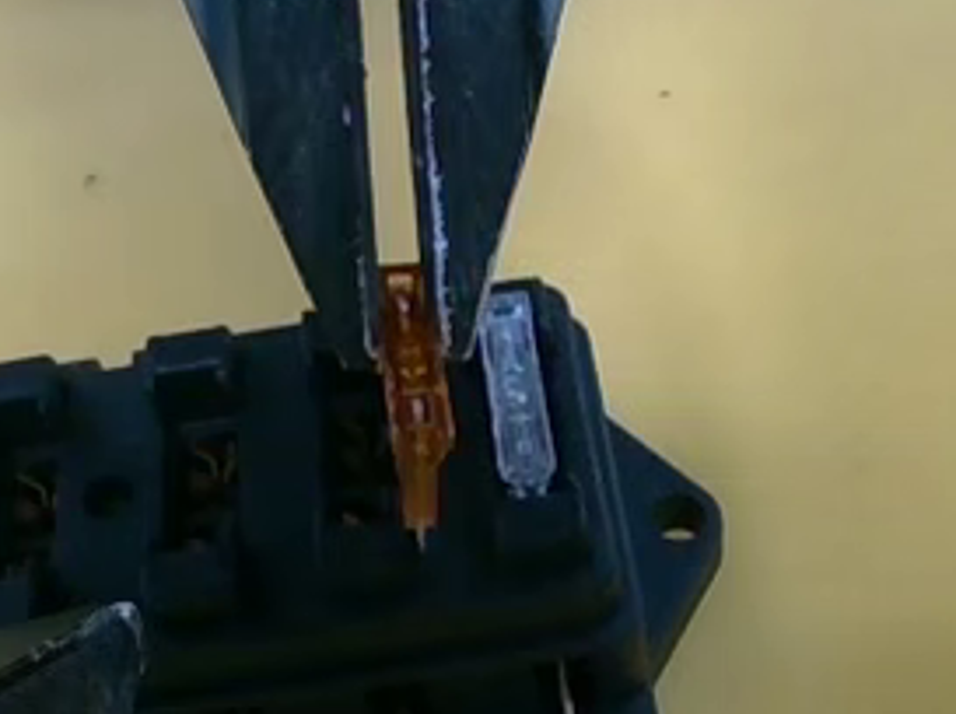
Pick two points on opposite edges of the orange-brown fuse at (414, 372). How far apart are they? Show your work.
Physical size ≈ 2.1 cm
Opposite edges: (399, 263), (435, 523)
Apparent size = √((435 − 399)² + (523 − 263)²) = 262 px
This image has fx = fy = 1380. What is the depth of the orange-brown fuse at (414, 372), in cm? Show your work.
Distance from the camera = focal length × physical size ÷ apparent size = 1380 × 2.1 ÷ 262 = 11.1 cm
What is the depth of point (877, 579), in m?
0.138
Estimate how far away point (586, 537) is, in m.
0.112
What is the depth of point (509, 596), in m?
0.112
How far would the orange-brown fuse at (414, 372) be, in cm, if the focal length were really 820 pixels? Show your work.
Distance from the camera = focal length × physical size ÷ apparent size = 820 × 2.1 ÷ 262 = 6.6 cm
